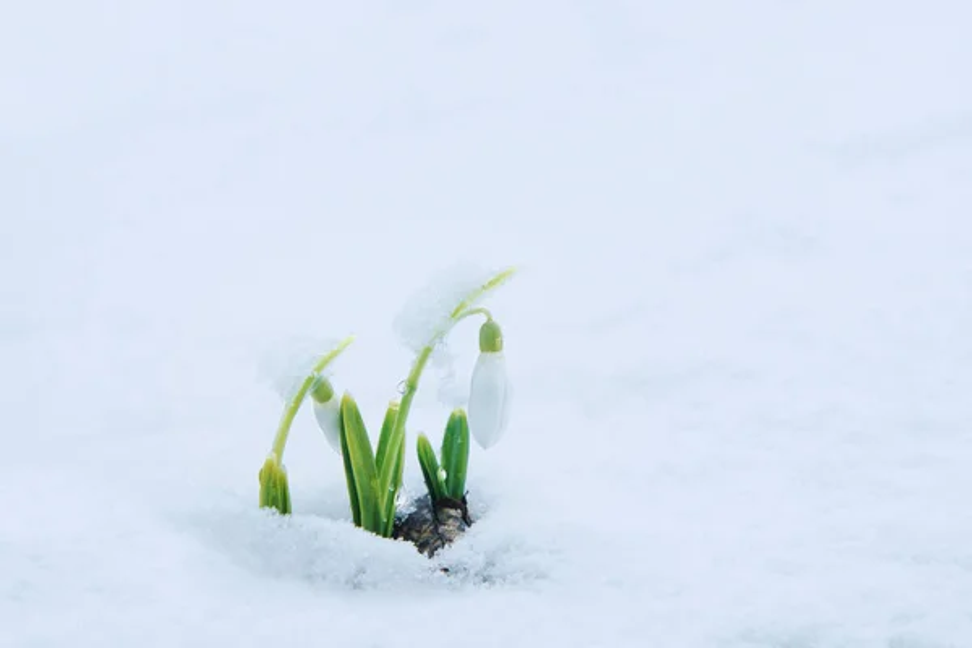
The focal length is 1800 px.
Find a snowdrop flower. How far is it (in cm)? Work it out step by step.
Position in the image: (490, 389)
Endpoints: (486, 447), (491, 319)
Size in pixels = √((491 − 486)² + (447 − 319)²) = 128 px
True size ≈ 2.5 cm
Distance from the camera = focal length × true size / size in pixels = 1800 × 2.5 / 128 = 35.2 cm
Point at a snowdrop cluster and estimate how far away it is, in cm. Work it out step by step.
Position in the image: (389, 451)
Endpoints: (263, 506), (503, 357)
Size in pixels = √((503 − 263)² + (506 − 357)²) = 282 px
True size ≈ 5.5 cm
Distance from the camera = focal length × true size / size in pixels = 1800 × 5.5 / 282 = 35.1 cm
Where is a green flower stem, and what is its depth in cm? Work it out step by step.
Position in the image: (431, 345)
Endpoints: (392, 441), (507, 268)
Size in pixels = √((507 − 392)² + (441 − 268)²) = 208 px
True size ≈ 4.0 cm
Distance from the camera = focal length × true size / size in pixels = 1800 × 4.0 / 208 = 34.6 cm
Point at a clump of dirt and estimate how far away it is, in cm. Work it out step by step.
Position in the image: (433, 524)
Endpoints: (392, 535), (468, 514)
Size in pixels = √((468 − 392)² + (535 − 514)²) = 79 px
True size ≈ 1.6 cm
Distance from the camera = focal length × true size / size in pixels = 1800 × 1.6 / 79 = 36.5 cm
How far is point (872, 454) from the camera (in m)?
0.383
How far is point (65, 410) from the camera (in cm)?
45.2
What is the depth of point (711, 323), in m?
0.474
